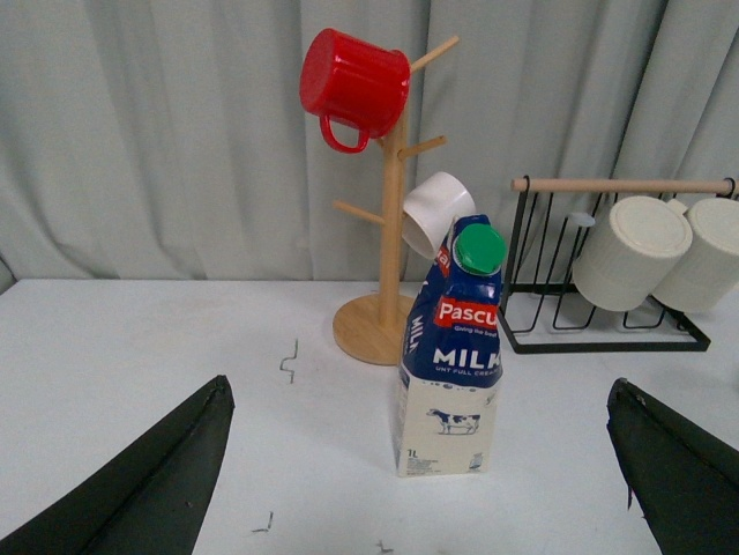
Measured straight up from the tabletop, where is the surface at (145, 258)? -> Its height is 1.5 inches.
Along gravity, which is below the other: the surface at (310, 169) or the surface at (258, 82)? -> It's the surface at (310, 169).
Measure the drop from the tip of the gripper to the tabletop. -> The tips are 10.3 inches up.
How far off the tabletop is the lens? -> The camera is at 13.1 inches.
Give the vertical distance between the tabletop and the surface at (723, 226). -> Its height is 6.2 inches.
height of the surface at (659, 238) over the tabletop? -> It's 6.0 inches up.
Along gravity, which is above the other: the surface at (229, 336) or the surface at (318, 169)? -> The surface at (318, 169) is higher.
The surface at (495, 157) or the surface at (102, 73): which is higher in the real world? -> The surface at (102, 73) is higher.
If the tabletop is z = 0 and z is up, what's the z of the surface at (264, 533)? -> Its height is 0.0 inches.
